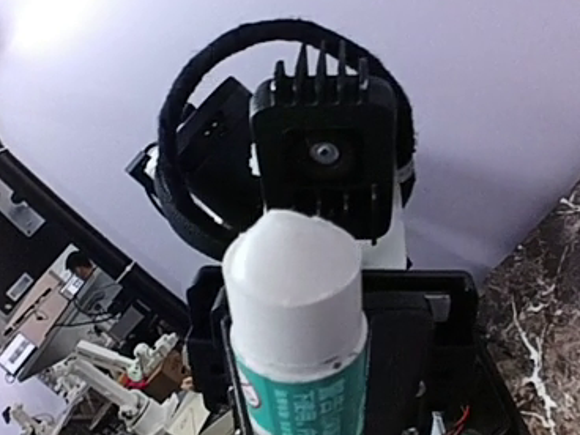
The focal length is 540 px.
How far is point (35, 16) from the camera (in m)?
0.655
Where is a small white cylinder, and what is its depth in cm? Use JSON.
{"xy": [293, 270], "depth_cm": 7.9}
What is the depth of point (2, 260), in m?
0.781
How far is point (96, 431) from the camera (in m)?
3.328
